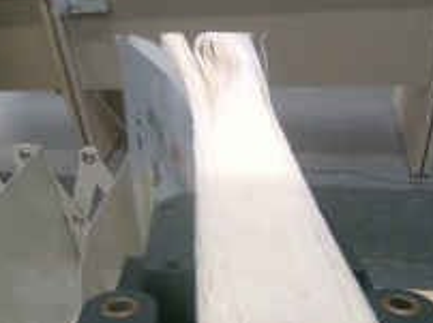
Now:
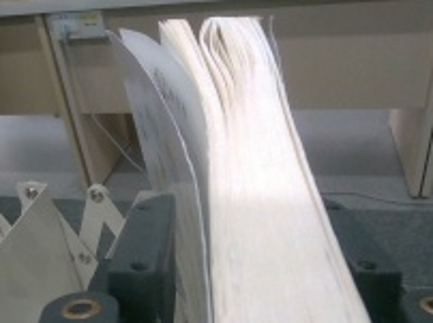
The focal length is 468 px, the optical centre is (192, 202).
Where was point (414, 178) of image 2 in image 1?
[416, 157]
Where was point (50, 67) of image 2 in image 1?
[51, 42]
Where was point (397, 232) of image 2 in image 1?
[397, 210]
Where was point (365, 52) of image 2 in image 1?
[368, 28]
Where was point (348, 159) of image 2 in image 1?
[350, 137]
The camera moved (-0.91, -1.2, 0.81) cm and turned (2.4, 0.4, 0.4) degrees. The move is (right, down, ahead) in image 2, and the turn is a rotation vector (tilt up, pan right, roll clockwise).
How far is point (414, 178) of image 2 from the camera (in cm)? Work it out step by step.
Same point in image 1: (416, 157)
Lens distortion: small
Without the rotation = (416, 157) rotated by (-2.4, -0.4, -0.4) degrees = (411, 175)
Parallax in x = 411 - 414 = -3 px, too small to triangulate
Depth: about 157.6 cm
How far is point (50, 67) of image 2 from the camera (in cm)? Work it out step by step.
Same point in image 1: (51, 42)
Lens distortion: small
Without the rotation = (51, 42) rotated by (-2.4, -0.4, -0.4) degrees = (48, 64)
Parallax in y = 64 - 67 = -3 px, too small to triangulate
Depth: about 151.9 cm
